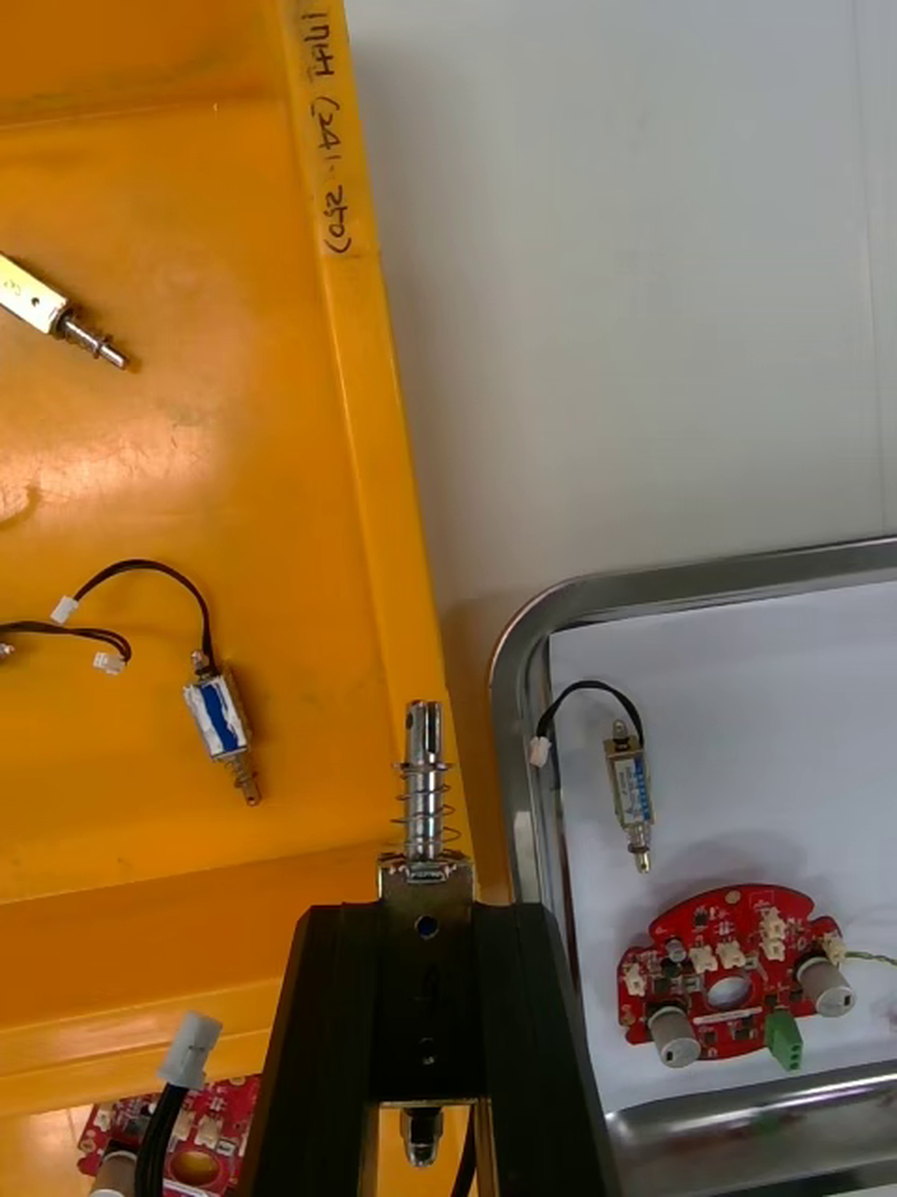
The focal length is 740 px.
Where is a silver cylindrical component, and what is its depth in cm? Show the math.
Location: (671, 1033)
Opposite edges: (656, 1046), (691, 1028)
Size in pixels = √((691 − 656)² + (1046 − 1028)²) = 39 px
Physical size ≈ 1.5 cm
Depth = focal length × physical size ÷ size in pixels = 740 × 1.5 ÷ 39 = 28.5 cm
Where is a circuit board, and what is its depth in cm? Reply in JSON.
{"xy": [727, 966], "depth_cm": 28.4}
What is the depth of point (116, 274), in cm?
24.7
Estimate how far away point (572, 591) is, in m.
0.25
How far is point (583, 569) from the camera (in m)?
0.28
